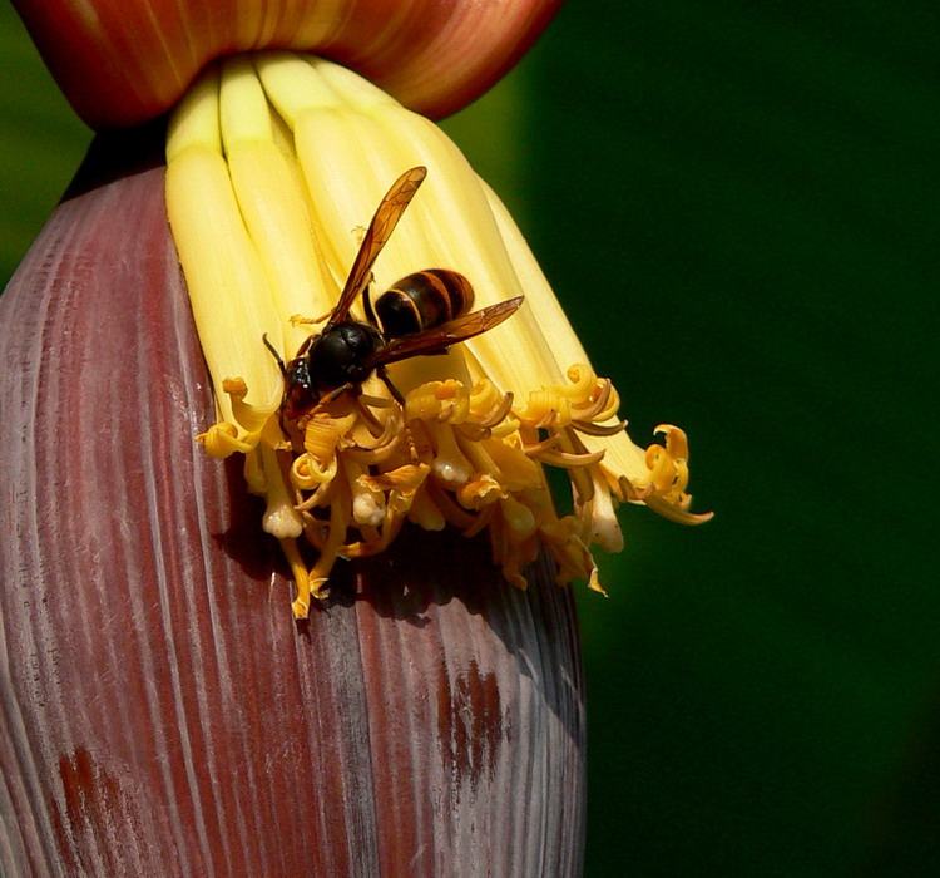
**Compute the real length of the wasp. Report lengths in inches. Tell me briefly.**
0.8 in, roughly.

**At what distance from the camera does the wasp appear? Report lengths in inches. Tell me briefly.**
8.0 in.

